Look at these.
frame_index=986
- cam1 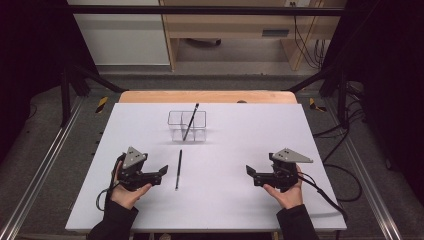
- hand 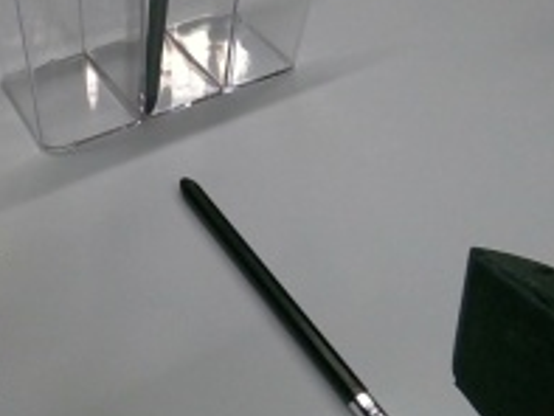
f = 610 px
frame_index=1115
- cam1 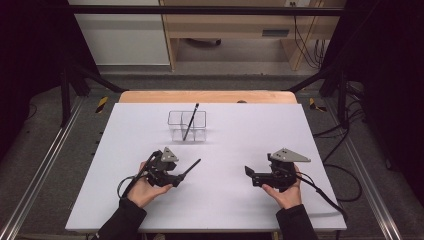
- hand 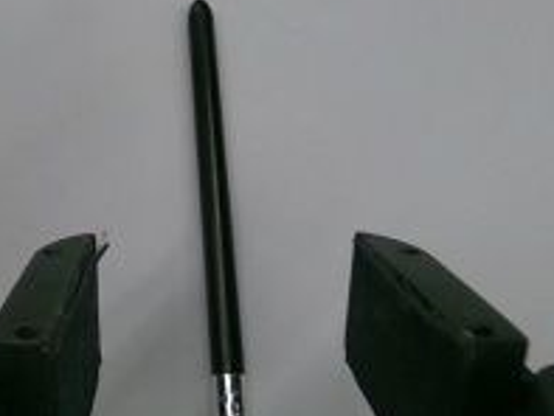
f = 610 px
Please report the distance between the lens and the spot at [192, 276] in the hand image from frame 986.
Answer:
Approximately 20.8 cm.
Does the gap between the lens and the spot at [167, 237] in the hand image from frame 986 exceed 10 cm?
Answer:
Yes.
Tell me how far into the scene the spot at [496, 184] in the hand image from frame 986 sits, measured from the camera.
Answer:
About 26.3 cm from the camera.
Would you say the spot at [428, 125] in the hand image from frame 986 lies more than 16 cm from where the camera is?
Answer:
Yes.
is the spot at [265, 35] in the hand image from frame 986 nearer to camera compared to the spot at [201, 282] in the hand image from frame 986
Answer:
No.
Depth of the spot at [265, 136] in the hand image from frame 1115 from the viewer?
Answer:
Estimated at 16.2 cm.
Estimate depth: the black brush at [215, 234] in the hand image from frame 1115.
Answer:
Somewhere near 14.7 cm.
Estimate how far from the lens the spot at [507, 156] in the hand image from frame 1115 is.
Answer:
Roughly 16.9 cm.
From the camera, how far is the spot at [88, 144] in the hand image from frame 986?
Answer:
The depth is 24.2 cm.
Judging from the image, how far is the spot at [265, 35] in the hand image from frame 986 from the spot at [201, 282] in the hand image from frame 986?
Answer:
Roughly 11.7 cm in a straight line.
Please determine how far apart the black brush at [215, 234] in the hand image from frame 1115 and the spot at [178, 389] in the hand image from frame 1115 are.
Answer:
Estimated: 3.8 cm.
